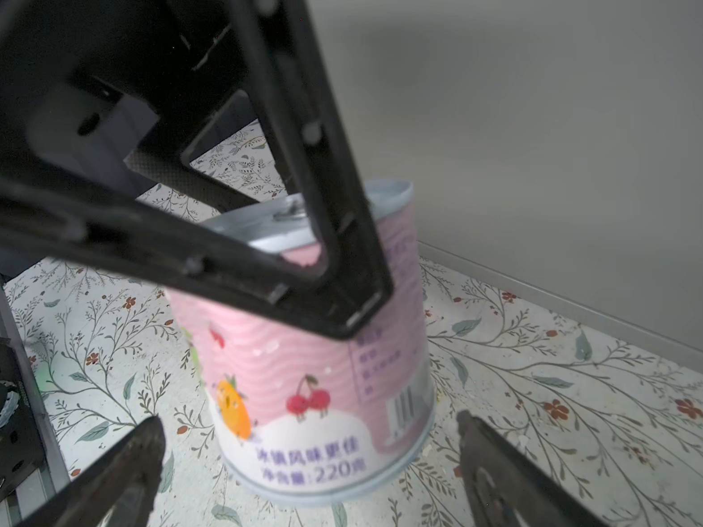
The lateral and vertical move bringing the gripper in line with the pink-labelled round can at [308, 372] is 0 cm to the left and 4 cm up.
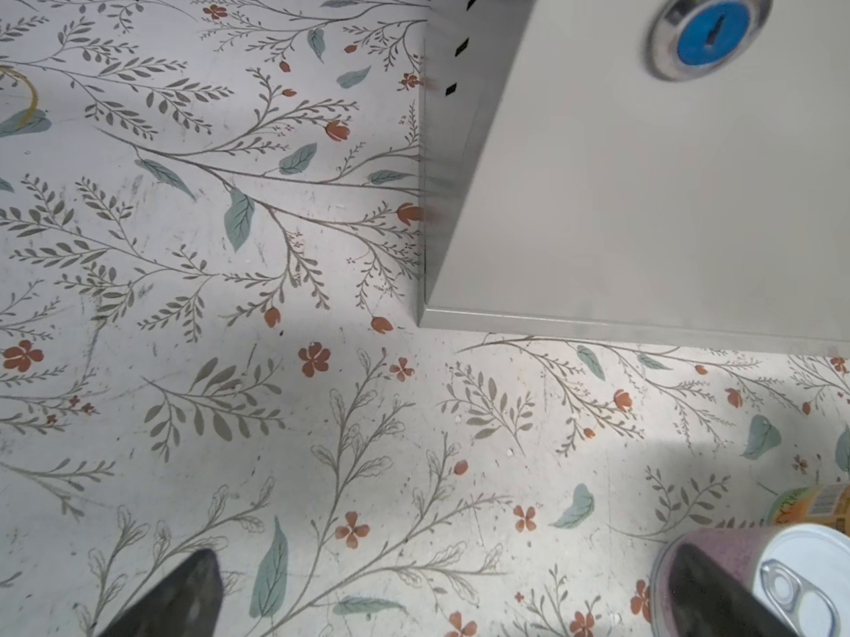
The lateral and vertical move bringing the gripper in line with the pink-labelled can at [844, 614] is 16 cm to the right and 9 cm down.
